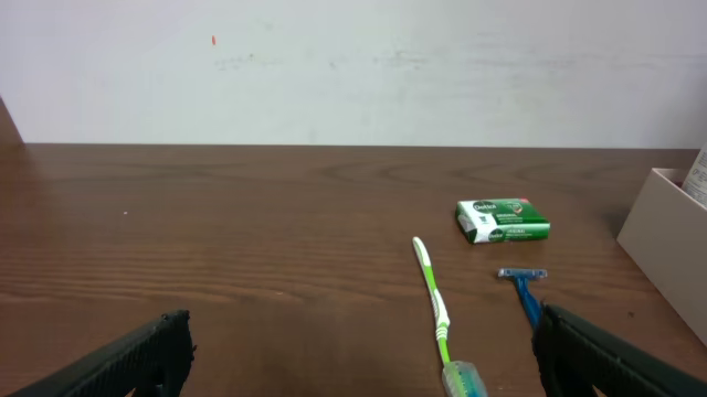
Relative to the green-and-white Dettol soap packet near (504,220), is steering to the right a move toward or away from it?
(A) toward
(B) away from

A

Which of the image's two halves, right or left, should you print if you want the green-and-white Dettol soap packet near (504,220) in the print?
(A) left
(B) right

B

